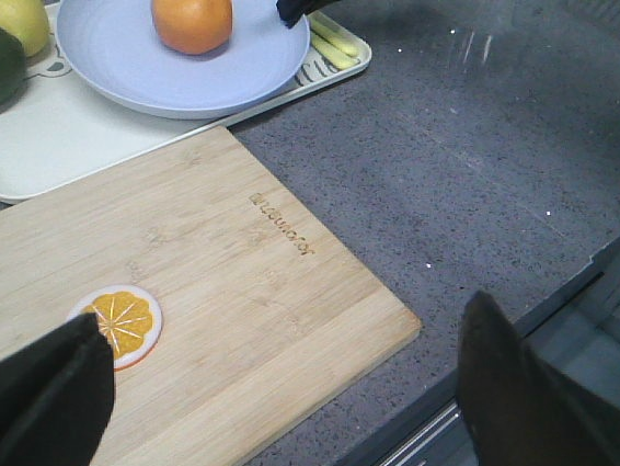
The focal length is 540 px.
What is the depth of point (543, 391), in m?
0.079
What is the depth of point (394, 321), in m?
0.338
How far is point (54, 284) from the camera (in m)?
0.340
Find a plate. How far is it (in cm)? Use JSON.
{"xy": [108, 41], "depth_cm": 54.8}
